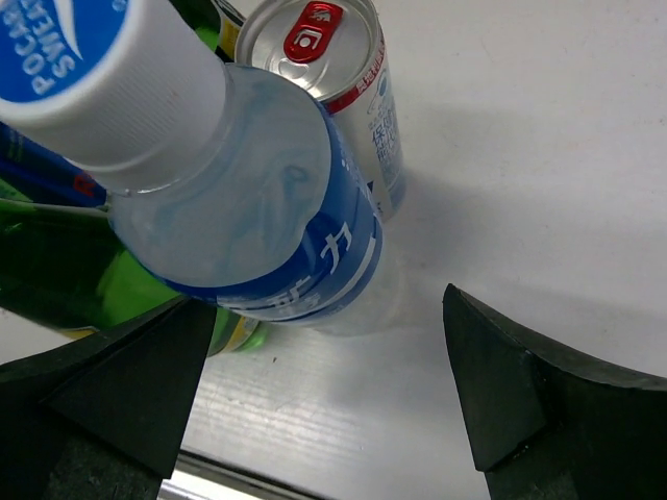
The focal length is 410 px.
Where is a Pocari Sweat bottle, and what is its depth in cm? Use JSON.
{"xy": [242, 200], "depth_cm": 8.3}
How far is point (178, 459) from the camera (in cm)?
24.3
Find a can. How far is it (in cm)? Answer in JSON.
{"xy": [325, 46], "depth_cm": 13.5}
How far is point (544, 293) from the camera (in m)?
0.223
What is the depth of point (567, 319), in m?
0.217
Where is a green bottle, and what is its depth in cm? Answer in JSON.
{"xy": [70, 278], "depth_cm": 13.7}
